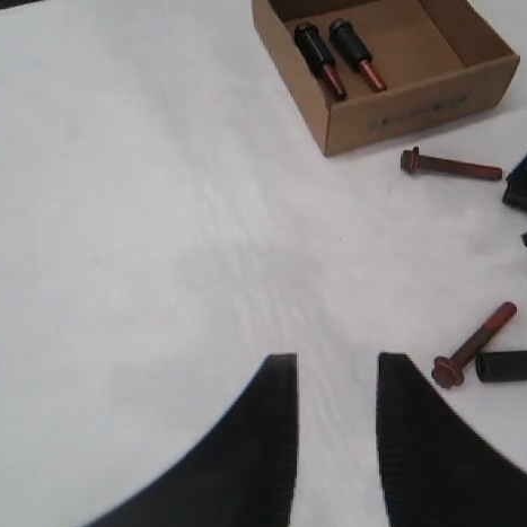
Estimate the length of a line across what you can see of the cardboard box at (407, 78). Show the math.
Physical size ~ 16.8 cm
Edges: (281, 78), (511, 78)
Apparent size = 511 - 281 = 230 px
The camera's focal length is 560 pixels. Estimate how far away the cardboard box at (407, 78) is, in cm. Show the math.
Distance from the camera = focal length * physical size / apparent size = 560 * 16.8 / 230 = 40.9 cm
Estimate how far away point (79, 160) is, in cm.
38.0
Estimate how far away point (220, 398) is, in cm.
31.1
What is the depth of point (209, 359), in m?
0.321
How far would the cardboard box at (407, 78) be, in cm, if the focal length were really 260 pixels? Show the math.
Distance from the camera = focal length * physical size / apparent size = 260 * 16.8 / 230 = 19.0 cm
